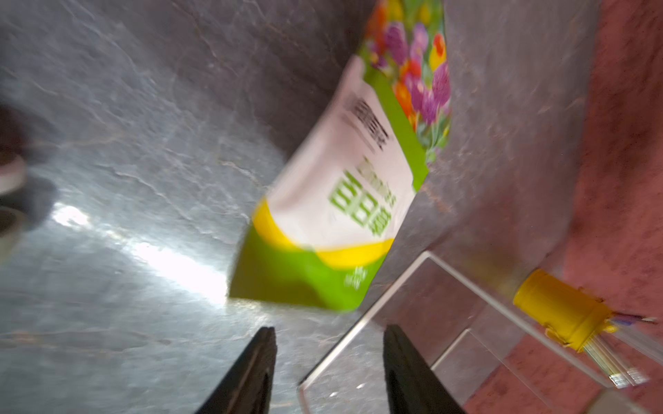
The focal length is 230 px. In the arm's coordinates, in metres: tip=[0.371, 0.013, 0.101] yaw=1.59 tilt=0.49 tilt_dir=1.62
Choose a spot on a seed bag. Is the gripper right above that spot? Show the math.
Seed bag: at (330, 213)
Where the gripper would land: (270, 230)
Gap right in the image: about 0.018 m
Gap up in the image: about 0.036 m
Image right, in the arm's axes = (cos(yaw), sin(yaw)) = (cos(1.59), sin(1.59)) = (-0.019, 1.000)
Image up, in the arm's axes = (-sin(yaw), cos(yaw)) = (-1.000, -0.019)
Move = gap right * image right + gap up * image up = 0.018 * (-0.019, 1.000) + 0.036 * (-1.000, -0.019) = (-0.036, 0.017) m
New position = tip + move = (0.371, 0.013) + (-0.036, 0.017) = (0.335, 0.030) m
Length of the move = sqrt((-0.036)^2 + 0.017^2) = 0.040 m
Lined up (within 0.02 m)? 0.040 >= 0.02, so no
